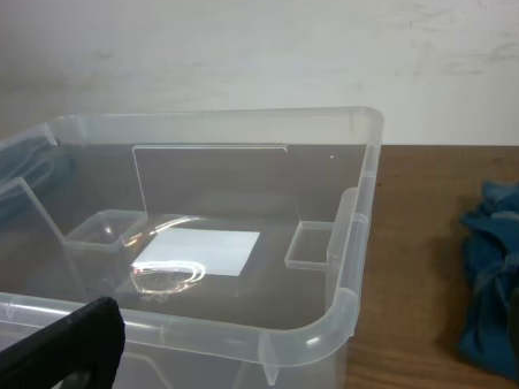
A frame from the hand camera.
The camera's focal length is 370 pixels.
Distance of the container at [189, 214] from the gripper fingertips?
0.403m.
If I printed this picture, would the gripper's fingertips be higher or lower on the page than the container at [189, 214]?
Lower.
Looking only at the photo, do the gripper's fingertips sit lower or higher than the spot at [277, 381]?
Higher.
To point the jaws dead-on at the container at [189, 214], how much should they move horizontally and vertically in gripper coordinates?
Left by 0.142m, then down by 0.164m.
